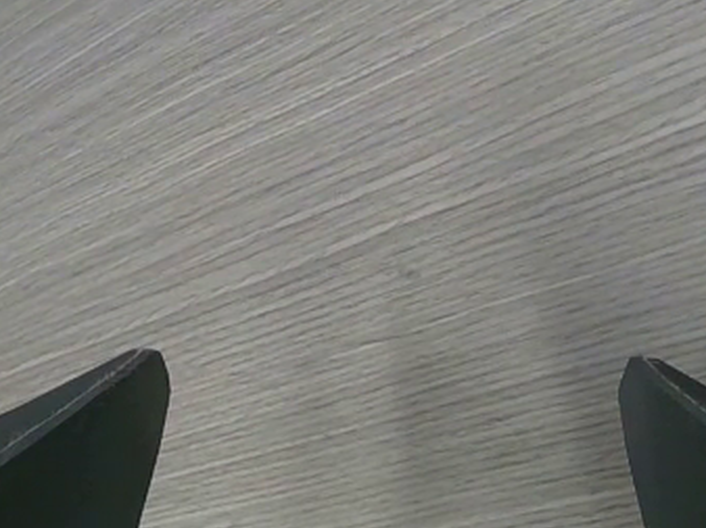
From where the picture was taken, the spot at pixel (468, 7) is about 238 millimeters away.
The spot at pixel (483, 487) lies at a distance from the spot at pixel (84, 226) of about 181 millimeters.
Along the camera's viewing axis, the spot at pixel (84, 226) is 307 millimeters out.
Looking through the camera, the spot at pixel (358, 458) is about 226 millimeters away.
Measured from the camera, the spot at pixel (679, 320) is 188 millimeters away.
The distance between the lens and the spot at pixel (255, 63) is 279 millimeters.
